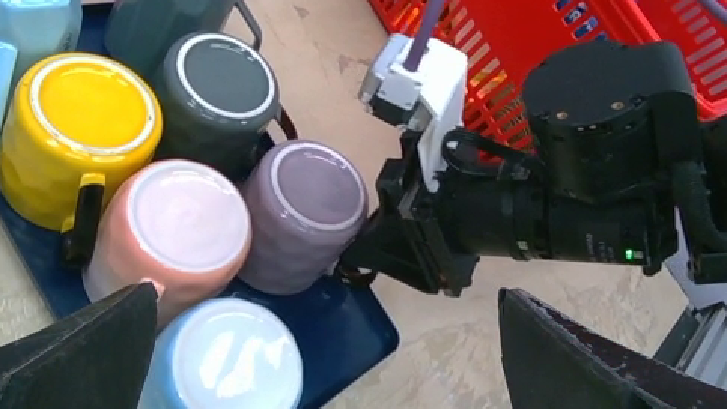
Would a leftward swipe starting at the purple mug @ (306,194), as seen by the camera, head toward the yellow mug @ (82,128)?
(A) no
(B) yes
B
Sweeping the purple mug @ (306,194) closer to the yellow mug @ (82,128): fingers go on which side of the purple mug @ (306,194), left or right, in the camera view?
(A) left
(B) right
B
